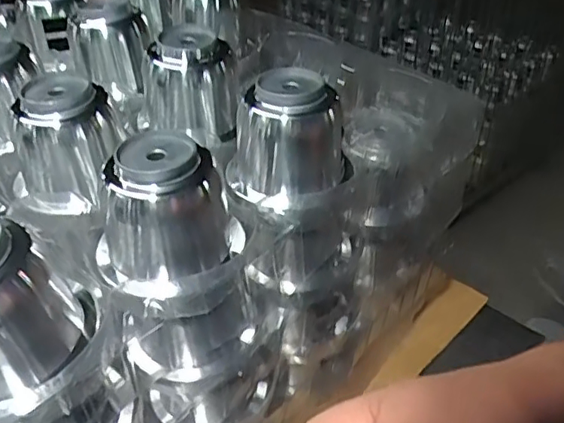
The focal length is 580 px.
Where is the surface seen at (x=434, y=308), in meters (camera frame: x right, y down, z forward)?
(0.169, 0.108, 0.645)

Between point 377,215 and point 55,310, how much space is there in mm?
282

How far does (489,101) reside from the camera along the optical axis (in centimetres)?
217.8

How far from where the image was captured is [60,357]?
302 millimetres

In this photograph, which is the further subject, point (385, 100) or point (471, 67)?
point (471, 67)

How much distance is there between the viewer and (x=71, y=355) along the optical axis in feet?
1.006

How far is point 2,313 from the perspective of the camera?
272mm

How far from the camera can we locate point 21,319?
28.0 cm

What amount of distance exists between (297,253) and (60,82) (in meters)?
0.199

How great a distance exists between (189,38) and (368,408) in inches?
13.46

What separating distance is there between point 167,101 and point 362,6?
2.537m

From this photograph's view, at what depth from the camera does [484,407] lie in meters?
0.169

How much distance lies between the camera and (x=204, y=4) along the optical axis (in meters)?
0.572

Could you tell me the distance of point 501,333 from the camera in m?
0.626

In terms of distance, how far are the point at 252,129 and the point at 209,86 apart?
80 mm

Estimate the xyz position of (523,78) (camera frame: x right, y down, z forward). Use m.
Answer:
(0.981, -0.540, 2.364)

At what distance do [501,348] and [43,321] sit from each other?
1.610 feet

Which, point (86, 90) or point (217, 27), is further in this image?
point (217, 27)

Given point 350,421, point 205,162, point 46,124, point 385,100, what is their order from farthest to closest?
point 385,100
point 46,124
point 205,162
point 350,421

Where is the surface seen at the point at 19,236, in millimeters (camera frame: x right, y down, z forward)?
(-125, 12, 277)

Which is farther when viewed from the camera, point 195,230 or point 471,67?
point 471,67

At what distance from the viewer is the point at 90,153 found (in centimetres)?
39.4

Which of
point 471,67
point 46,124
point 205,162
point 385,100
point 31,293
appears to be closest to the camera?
point 31,293
